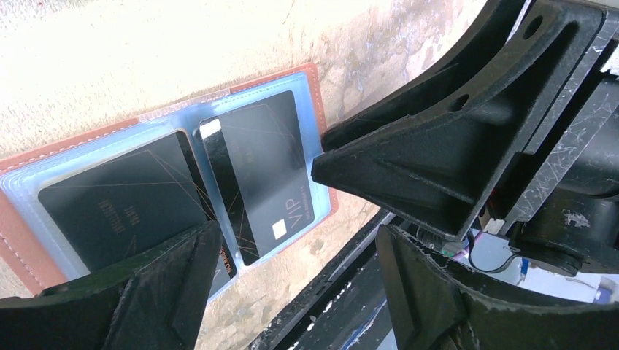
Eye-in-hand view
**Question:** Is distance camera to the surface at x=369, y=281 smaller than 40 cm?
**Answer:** Yes

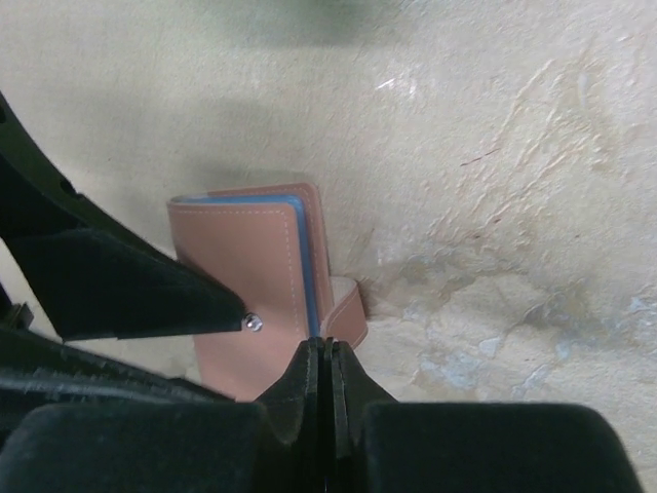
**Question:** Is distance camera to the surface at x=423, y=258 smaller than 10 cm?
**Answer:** No

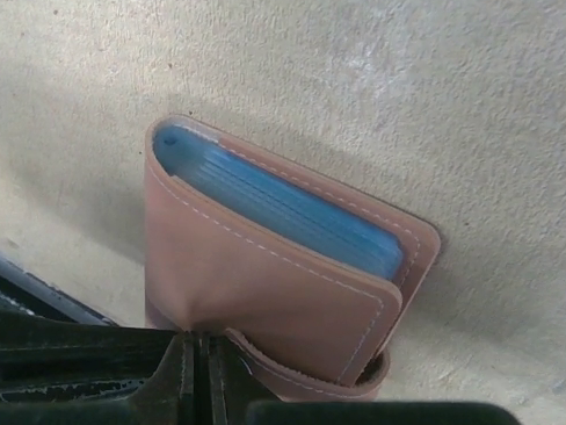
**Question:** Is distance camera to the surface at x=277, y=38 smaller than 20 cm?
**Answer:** Yes

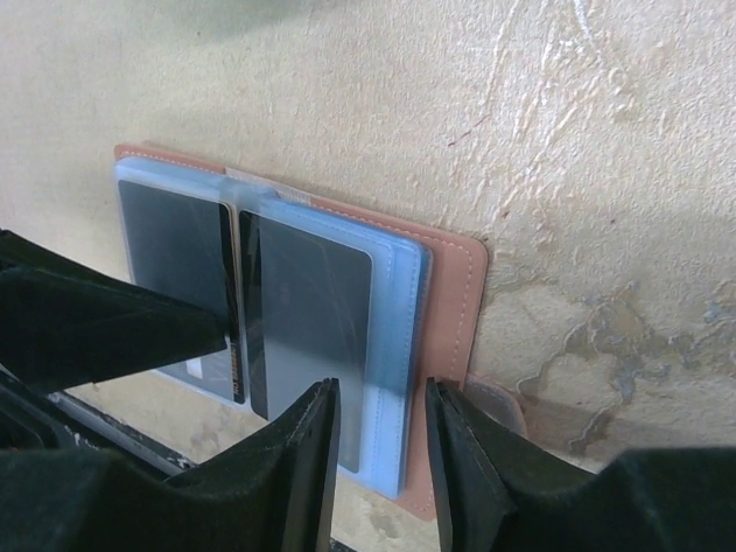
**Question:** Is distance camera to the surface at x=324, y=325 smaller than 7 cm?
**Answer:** No

